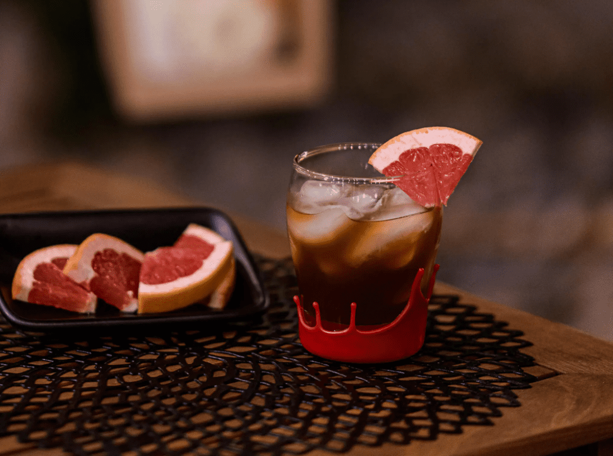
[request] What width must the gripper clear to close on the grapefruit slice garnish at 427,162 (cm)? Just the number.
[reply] 5.3
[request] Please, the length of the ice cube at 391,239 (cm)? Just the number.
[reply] 4.8
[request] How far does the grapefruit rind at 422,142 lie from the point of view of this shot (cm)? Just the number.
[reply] 49.8
